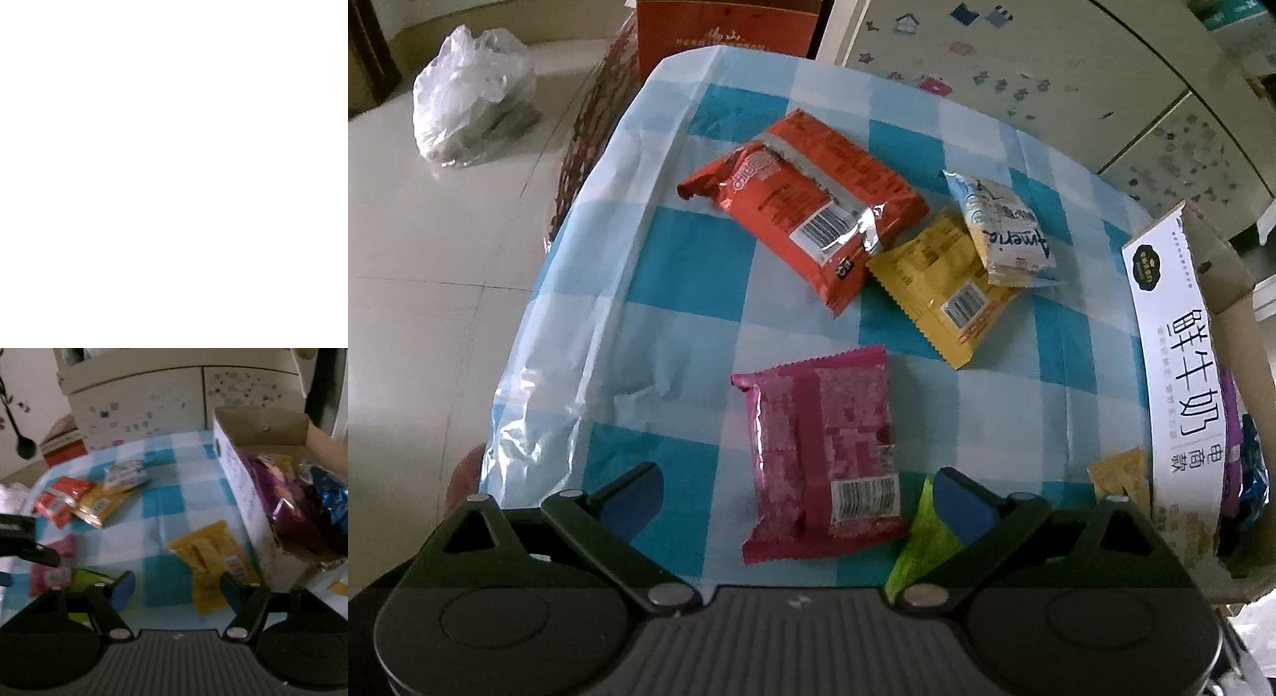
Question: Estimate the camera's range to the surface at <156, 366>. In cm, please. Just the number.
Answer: 28.2

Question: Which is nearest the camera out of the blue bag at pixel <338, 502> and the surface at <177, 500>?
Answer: blue bag at pixel <338, 502>

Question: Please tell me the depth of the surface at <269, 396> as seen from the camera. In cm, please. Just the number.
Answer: 33.7

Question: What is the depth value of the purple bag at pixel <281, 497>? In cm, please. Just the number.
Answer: 14.5

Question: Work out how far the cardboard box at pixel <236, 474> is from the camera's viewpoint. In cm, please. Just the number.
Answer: 21.9

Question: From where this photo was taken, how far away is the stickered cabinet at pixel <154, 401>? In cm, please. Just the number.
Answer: 33.5

